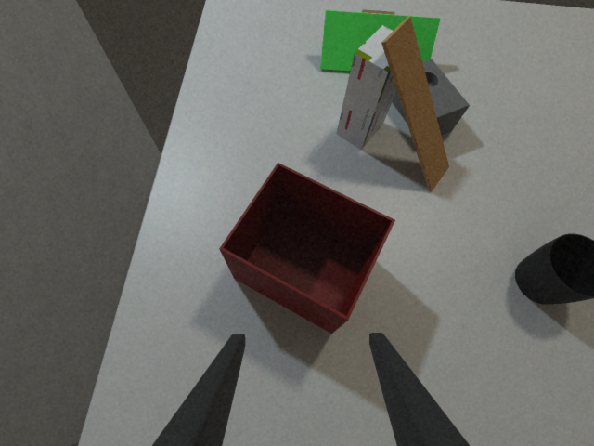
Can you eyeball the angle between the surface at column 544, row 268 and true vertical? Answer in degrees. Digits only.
2

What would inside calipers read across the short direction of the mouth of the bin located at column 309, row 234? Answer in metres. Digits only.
0.10

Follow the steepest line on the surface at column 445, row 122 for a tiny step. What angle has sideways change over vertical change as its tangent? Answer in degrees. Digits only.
0

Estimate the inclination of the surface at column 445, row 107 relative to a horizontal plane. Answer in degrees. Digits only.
1

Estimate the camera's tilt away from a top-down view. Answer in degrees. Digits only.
24

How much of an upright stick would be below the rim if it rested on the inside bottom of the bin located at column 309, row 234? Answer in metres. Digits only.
0.10

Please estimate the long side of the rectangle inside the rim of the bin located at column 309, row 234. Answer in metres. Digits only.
0.12

